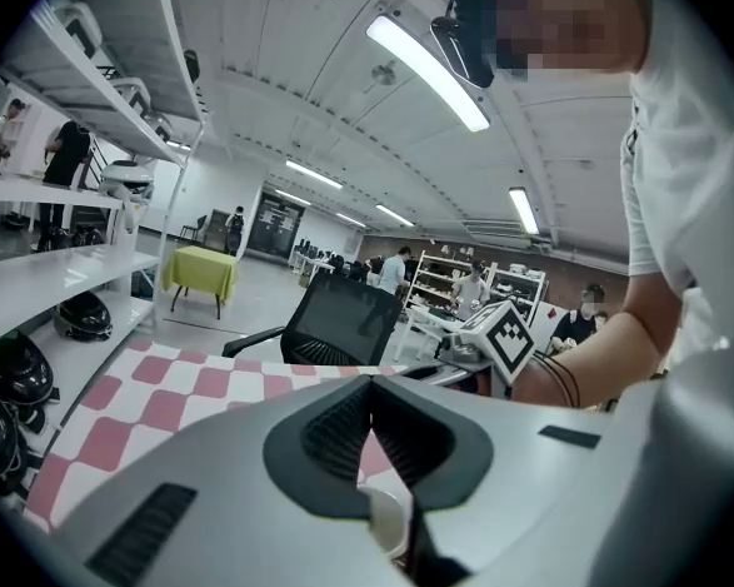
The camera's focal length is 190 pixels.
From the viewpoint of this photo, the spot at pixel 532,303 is 2.72 meters away.
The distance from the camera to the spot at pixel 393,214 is 4.26 meters.
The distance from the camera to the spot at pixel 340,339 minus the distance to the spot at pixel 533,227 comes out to -1.39 meters.
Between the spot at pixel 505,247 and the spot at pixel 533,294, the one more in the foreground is the spot at pixel 533,294.
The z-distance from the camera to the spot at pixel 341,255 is 4.89 meters.
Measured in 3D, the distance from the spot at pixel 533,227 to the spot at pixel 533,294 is 1.30 meters.
